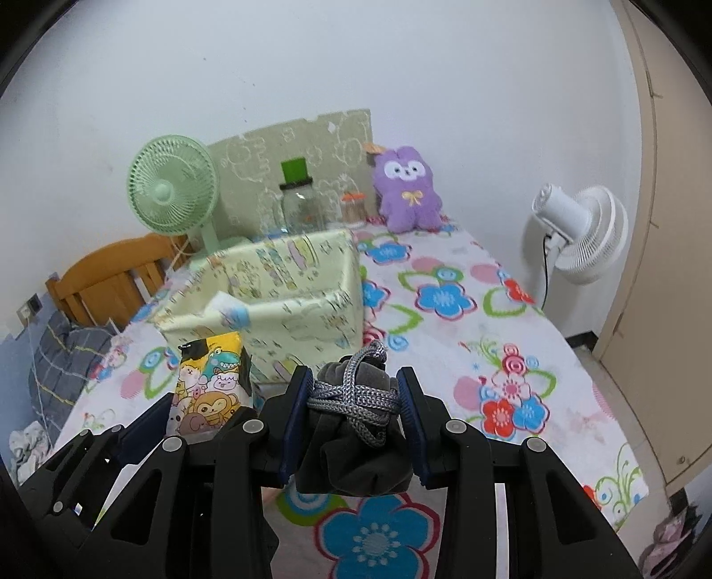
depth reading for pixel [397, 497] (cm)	16.0
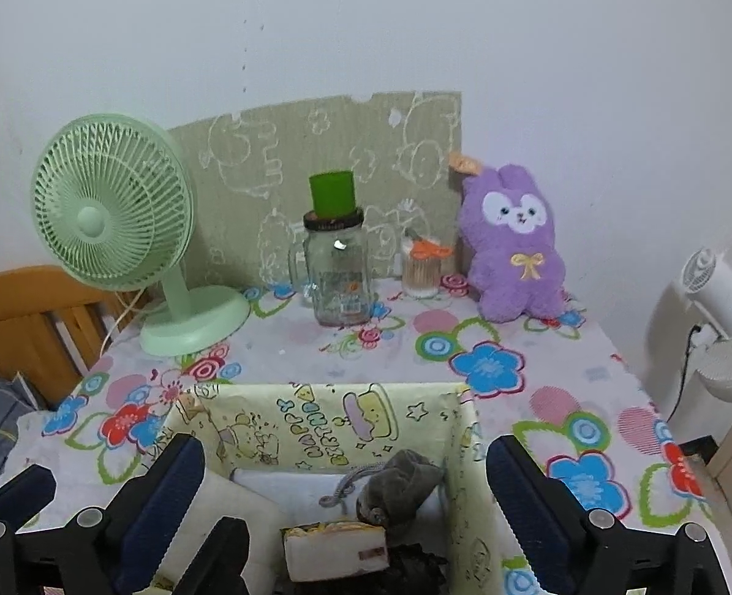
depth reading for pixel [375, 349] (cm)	42.8
